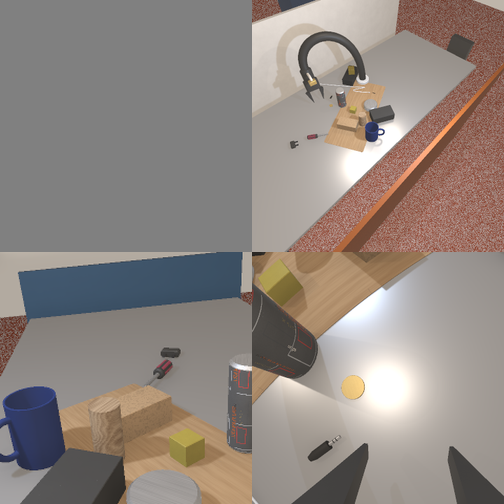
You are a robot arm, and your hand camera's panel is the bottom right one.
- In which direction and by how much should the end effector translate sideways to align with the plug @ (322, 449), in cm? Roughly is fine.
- The side-to-side move that centers the gripper on the plug @ (322, 449) is 8 cm left.
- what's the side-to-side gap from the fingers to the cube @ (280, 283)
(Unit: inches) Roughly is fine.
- To be in line with the cube @ (280, 283), the fingertips should slide 5 in left.
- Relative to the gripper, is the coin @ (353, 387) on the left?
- Yep
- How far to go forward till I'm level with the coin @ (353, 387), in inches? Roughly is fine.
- The approach depth from the fingertips to the coin @ (353, 387) is about 2 in.
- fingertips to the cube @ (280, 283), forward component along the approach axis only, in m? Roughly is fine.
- Ignoring sideways offset, the cube @ (280, 283) is ahead of the fingertips along the approach axis by 0.06 m.
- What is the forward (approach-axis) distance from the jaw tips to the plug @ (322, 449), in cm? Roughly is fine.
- Along the tool axis, the plug @ (322, 449) sits beyond the tool tip by 2 cm.
